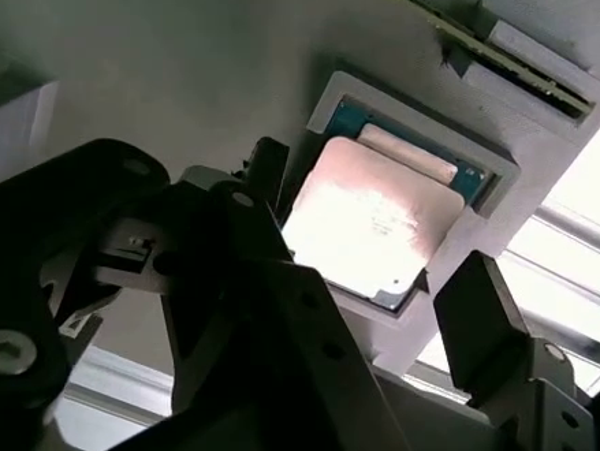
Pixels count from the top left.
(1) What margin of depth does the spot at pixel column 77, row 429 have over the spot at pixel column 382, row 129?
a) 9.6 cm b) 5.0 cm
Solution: a
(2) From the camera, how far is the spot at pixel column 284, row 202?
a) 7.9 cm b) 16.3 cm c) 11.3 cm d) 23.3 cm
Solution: b
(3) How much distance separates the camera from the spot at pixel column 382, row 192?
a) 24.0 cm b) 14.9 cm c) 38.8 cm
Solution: b
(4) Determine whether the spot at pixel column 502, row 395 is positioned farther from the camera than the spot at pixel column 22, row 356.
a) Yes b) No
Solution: a
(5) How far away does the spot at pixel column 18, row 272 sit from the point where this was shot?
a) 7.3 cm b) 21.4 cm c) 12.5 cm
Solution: a
